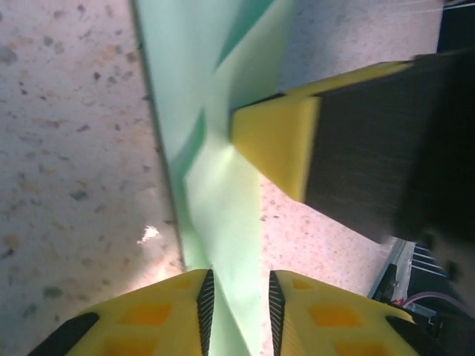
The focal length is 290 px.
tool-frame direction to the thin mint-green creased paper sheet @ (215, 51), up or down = up
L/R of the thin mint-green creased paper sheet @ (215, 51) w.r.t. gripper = left
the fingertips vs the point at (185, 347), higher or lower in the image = higher
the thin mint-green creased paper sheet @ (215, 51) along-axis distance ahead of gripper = 5 cm
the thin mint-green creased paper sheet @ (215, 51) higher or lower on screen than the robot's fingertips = higher
